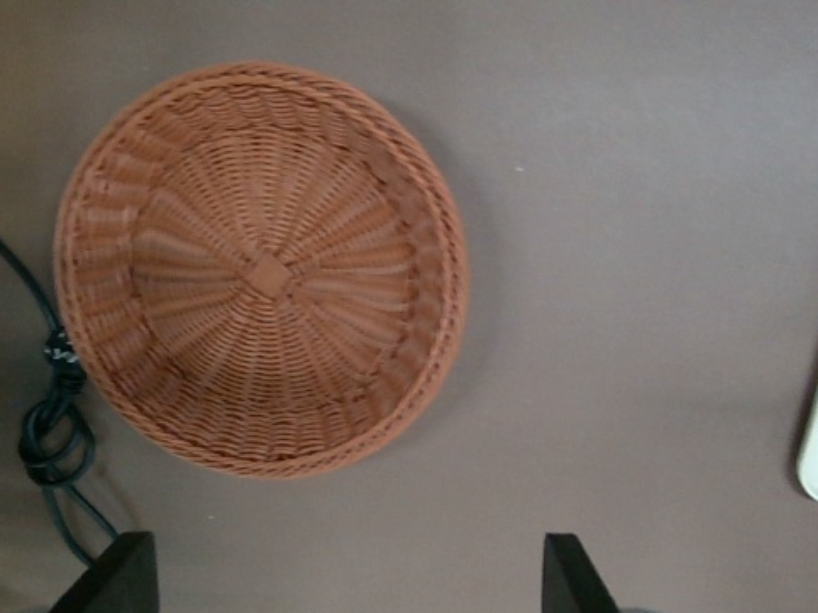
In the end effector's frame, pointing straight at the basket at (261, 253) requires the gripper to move up.
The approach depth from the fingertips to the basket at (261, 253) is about 34.5 cm.
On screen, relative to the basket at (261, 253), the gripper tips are lower.
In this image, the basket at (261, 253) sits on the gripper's left.
